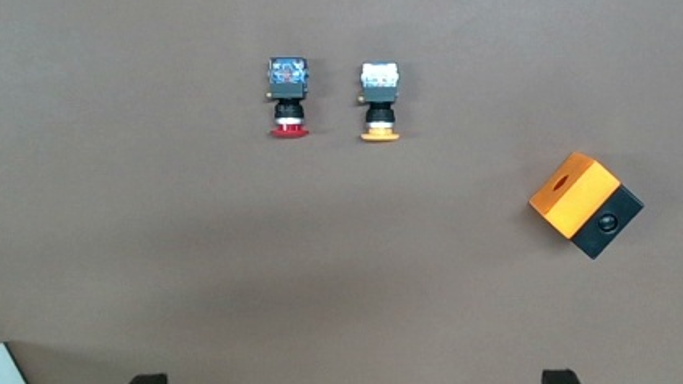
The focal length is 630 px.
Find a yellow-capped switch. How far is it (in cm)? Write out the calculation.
Location: (584, 200)
Edge pixels: (555, 174), (616, 232)
Apparent size = sqrt((616 - 555)**2 + (232 - 174)**2) = 84 px
Physical size ~ 8.3 cm
Depth = focal length * physical size / apparent size = 630 * 8.3 / 84 = 62.2 cm
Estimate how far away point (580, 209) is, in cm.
59.0
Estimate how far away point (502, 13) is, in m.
0.640
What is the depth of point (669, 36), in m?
0.643
